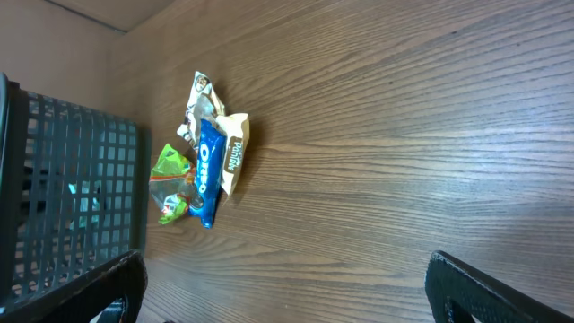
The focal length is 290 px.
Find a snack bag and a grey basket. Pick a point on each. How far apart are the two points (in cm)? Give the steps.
Snack bag: pixel (212, 140), depth: about 47.0 cm
Grey basket: pixel (76, 149), depth: about 58.6 cm
Difference across the image: about 30.6 cm
Depth difference = 58.6 - 47.0 = 11.6 cm
Total distance = sqrt(difference across the image^2 + depth difference^2) = sqrt(30.6^2 + 11.6^2) = 32.7 cm
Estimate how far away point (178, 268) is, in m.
0.611
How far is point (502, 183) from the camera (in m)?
0.285
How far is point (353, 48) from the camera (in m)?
0.397
